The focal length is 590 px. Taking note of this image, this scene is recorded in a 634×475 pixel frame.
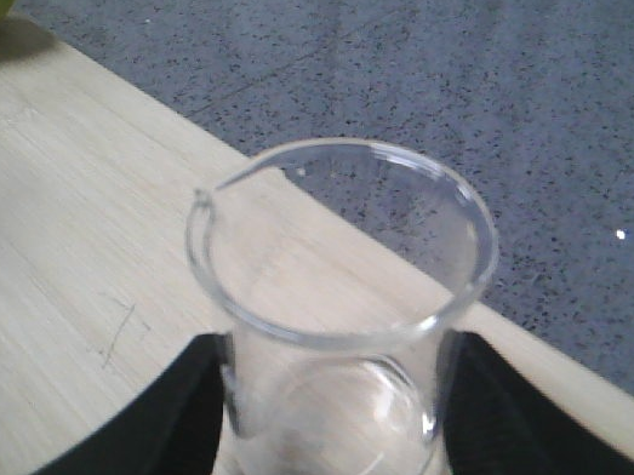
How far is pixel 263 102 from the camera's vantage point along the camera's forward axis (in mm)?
275

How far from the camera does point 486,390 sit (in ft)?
0.302

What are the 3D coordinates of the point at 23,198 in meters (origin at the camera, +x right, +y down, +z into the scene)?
(-0.097, -0.013, 0.202)

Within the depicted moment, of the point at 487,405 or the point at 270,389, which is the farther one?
the point at 270,389

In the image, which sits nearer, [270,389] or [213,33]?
[270,389]

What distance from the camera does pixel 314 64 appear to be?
30.1 centimetres

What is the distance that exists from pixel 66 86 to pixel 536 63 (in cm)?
22.3

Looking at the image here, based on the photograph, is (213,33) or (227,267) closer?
(227,267)

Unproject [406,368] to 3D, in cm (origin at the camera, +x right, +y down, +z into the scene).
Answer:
(1.8, 2.6, 12.0)

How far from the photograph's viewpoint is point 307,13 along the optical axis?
34.3 centimetres

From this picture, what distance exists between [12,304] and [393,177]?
0.122m

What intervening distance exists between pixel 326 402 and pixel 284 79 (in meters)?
0.201

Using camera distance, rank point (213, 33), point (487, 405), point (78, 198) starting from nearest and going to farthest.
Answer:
1. point (487, 405)
2. point (78, 198)
3. point (213, 33)

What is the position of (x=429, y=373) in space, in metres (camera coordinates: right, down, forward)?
(0.022, 0.027, 0.117)

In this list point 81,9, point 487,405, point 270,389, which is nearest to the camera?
point 487,405

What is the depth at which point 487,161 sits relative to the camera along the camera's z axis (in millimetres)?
241

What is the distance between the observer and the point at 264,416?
12.4 centimetres

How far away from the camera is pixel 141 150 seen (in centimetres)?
21.9

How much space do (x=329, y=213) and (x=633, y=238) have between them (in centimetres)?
14.1

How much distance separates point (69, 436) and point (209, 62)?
21.0 cm

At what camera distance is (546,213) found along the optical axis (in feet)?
0.714

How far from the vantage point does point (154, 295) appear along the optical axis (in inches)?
6.72
